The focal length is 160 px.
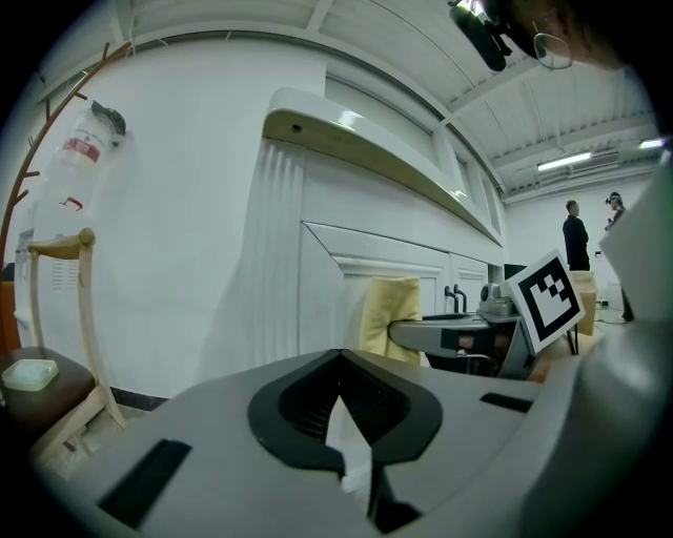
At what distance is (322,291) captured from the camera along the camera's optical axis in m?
0.156

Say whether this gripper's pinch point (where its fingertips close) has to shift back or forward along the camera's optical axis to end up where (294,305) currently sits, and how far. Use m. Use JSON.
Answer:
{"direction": "forward", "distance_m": 0.033}

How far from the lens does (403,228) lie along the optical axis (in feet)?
0.707

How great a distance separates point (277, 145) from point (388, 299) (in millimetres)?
205

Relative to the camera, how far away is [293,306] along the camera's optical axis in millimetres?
142

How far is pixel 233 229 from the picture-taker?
122 millimetres

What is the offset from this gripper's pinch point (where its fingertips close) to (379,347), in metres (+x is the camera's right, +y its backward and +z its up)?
(0.040, -0.057, -0.035)

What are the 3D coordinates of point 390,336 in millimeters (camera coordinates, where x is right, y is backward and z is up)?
(61, -168, -76)

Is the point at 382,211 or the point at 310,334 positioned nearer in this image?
the point at 310,334

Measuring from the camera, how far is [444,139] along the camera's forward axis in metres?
1.487

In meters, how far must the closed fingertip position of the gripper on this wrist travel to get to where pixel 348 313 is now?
0.062

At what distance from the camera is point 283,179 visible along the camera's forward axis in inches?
5.58

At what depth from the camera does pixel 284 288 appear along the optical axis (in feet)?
0.456

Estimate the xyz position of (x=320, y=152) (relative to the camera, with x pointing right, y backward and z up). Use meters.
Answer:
(-0.020, -0.162, 0.138)

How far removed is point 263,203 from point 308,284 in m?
0.088

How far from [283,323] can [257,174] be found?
14.4cm

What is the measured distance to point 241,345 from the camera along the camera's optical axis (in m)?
0.119

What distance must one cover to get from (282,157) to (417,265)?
229 mm

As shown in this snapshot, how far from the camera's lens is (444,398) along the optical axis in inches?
1.83

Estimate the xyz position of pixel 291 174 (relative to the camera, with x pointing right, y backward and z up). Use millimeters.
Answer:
(-46, -145, 98)

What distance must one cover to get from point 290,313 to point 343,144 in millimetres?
189

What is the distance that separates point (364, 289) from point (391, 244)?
0.072 m

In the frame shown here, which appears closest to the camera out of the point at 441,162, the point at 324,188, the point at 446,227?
the point at 324,188

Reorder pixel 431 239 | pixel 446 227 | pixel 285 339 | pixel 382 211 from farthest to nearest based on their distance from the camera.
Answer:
pixel 446 227, pixel 431 239, pixel 382 211, pixel 285 339

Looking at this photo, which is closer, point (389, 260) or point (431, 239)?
point (389, 260)

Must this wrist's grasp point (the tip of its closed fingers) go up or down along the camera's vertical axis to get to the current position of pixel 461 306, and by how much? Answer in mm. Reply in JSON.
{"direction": "down", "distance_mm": 27}

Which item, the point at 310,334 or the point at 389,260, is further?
the point at 389,260
